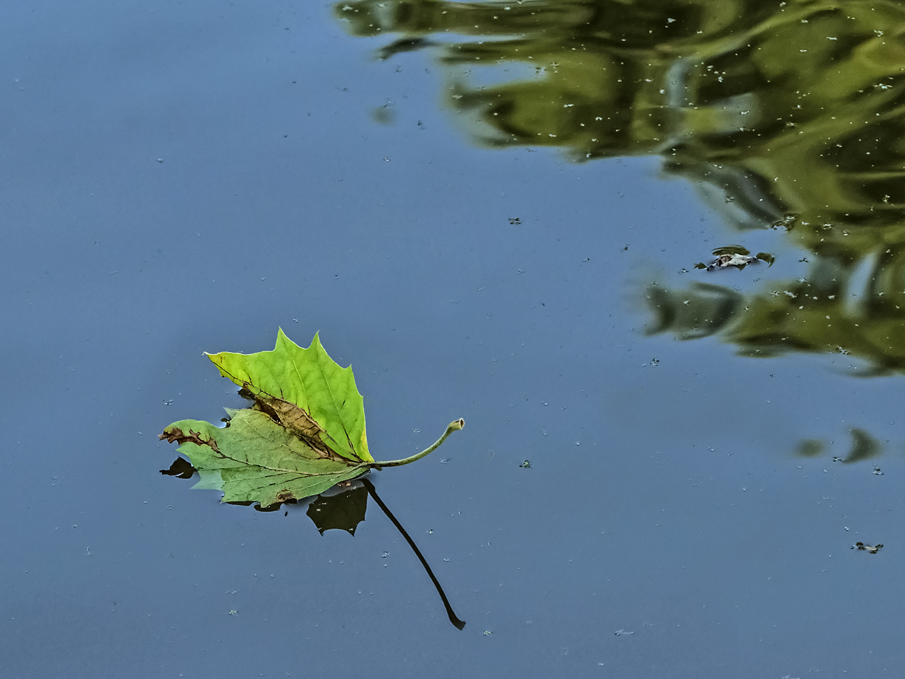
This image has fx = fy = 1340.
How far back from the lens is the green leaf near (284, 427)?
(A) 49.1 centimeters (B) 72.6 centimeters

B

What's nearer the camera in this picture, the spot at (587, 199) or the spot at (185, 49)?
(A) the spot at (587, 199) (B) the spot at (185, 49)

A

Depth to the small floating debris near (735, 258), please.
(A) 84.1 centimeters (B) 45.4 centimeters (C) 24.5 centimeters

A

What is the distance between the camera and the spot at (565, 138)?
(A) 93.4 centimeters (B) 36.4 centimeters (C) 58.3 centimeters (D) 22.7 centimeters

A

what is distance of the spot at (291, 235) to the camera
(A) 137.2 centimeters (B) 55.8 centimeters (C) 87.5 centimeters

C

